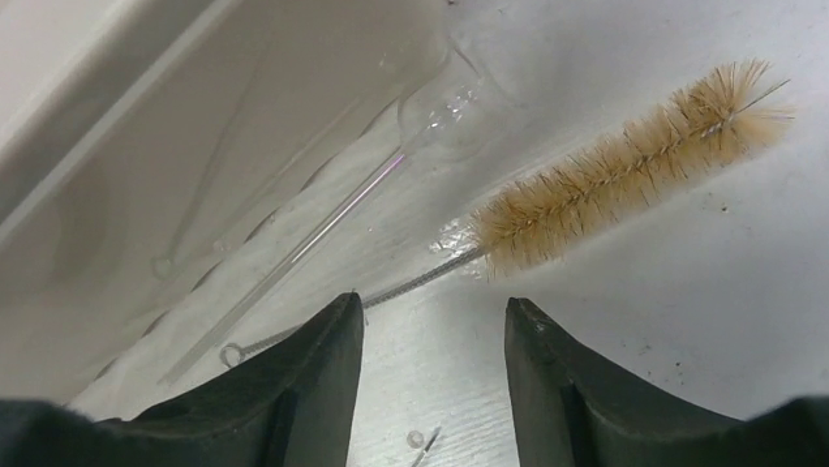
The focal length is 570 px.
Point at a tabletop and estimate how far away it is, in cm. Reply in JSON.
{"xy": [704, 358], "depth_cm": 18.1}
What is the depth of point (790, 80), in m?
0.17
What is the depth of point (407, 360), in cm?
20.2
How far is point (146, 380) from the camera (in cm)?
22.5
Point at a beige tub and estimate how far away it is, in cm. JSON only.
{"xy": [93, 121], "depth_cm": 6.6}
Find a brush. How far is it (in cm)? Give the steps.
Location: (626, 180)
Endpoints: (558, 164), (595, 231)
Apparent size = √((595 − 558)² + (231 − 164)²) = 77 px
True size ≈ 2.5 cm
Depth = focal length × true size / apparent size = 570 × 2.5 / 77 = 18.5 cm
